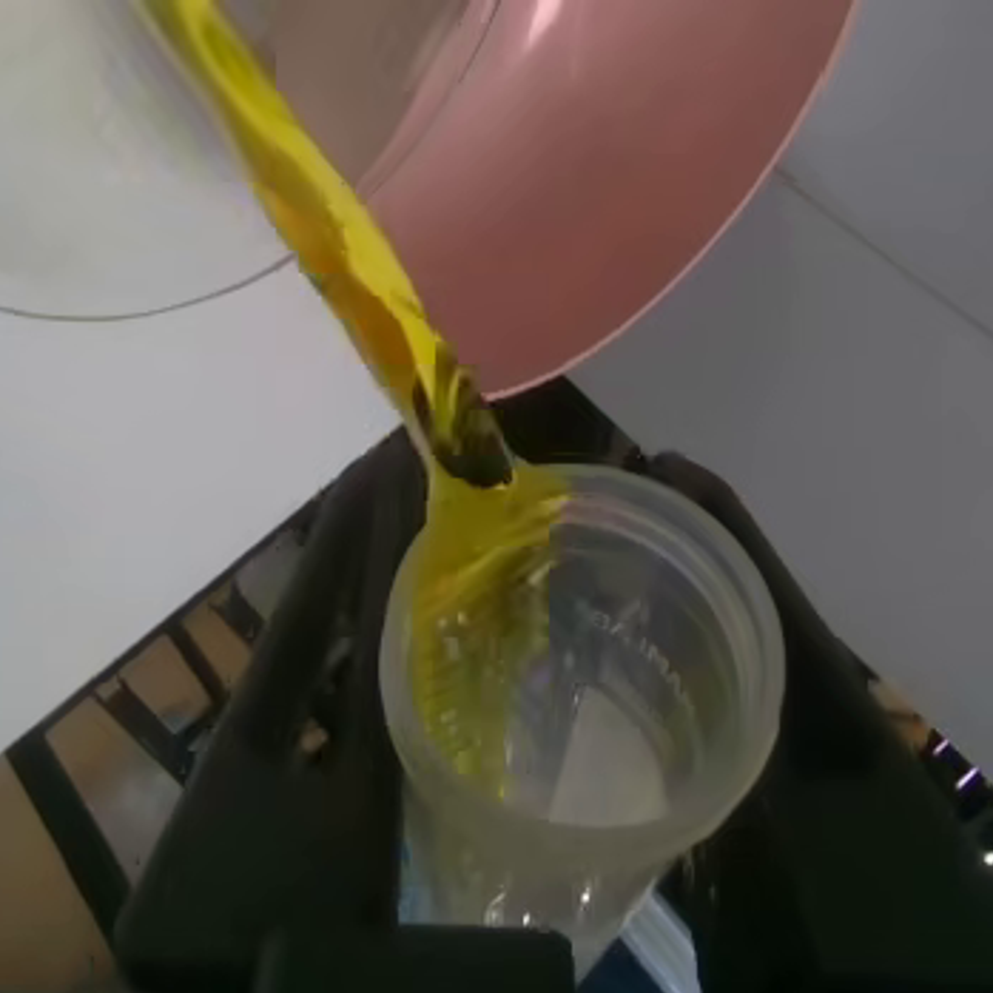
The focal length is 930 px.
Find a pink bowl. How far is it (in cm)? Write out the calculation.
Position in the image: (576, 180)
Opposite edges: (470, 67), (721, 230)
Apparent size = sqrt((721 - 470)**2 + (230 - 67)**2) = 299 px
Real size ~ 8.4 cm
Depth = focal length * real size / apparent size = 930 * 8.4 / 299 = 26.1 cm
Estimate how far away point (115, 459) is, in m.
0.29
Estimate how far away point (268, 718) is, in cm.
8.3
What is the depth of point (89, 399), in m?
0.26
